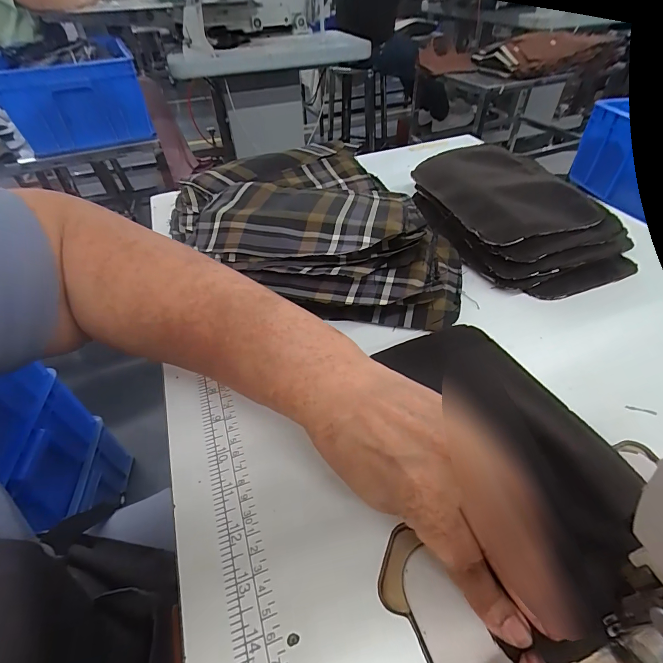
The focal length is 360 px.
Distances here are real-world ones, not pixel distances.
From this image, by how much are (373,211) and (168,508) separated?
389mm

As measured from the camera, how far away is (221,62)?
1.361 metres

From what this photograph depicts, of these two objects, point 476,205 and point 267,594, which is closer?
point 267,594

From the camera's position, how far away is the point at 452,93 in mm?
2293

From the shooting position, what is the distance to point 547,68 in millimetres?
1542

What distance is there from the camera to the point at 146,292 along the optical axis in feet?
0.712

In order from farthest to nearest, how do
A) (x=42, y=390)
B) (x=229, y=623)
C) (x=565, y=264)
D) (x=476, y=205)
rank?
(x=42, y=390) → (x=476, y=205) → (x=565, y=264) → (x=229, y=623)

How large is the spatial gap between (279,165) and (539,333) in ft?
1.105

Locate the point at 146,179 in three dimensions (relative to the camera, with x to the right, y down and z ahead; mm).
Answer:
(-1147, -943, 2225)

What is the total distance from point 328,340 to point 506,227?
0.231 metres

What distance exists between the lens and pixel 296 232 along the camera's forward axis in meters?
0.324

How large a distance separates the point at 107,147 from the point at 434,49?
1.554m

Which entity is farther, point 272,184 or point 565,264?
point 272,184

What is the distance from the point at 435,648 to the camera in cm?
17.0

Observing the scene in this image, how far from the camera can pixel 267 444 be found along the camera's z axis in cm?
24.2

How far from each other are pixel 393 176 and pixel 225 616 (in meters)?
0.555

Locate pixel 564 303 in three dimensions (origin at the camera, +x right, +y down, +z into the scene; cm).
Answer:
(21.1, -2.5, 32.5)

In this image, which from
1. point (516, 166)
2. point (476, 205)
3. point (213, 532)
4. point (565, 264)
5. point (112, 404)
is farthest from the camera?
point (112, 404)

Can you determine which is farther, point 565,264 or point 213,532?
point 565,264

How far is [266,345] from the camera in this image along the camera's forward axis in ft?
0.672

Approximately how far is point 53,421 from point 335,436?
0.806 meters

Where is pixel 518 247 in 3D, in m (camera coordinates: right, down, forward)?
(0.171, -0.077, 0.328)

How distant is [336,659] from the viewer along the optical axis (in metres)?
0.167
